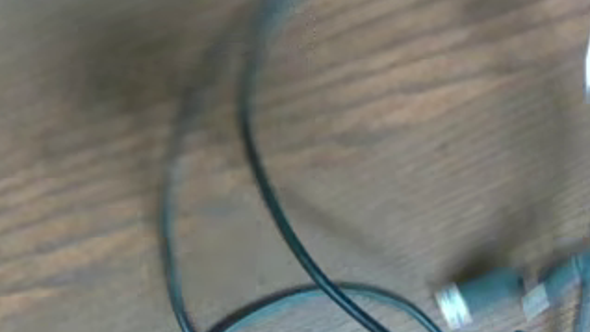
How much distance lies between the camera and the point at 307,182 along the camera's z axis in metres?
0.32

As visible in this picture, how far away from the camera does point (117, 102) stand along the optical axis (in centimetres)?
32.3

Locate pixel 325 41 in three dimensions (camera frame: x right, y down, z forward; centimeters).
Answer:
(1.5, -6.8, 33.7)

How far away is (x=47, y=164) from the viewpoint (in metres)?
0.31

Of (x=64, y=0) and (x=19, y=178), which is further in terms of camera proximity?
(x=64, y=0)

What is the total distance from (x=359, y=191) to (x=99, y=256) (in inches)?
5.50

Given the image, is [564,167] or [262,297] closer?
[262,297]

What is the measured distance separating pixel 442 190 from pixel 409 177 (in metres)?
0.02

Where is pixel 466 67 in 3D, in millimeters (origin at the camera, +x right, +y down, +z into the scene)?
(90, -53, 339)

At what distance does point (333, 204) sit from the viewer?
31.9 centimetres

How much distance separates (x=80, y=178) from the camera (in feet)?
1.03

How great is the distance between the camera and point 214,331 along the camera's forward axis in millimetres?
303

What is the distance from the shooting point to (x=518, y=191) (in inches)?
12.88

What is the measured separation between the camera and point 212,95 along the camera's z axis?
0.33m

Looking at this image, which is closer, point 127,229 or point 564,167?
point 127,229

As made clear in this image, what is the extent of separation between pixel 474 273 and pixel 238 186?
12.5 cm

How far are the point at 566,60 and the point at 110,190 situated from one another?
0.25m

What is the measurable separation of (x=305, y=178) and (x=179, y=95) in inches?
3.23

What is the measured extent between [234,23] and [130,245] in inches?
5.33

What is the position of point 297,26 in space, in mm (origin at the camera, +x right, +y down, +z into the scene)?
(0, -77, 338)

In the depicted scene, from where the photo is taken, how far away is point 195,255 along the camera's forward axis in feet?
1.01
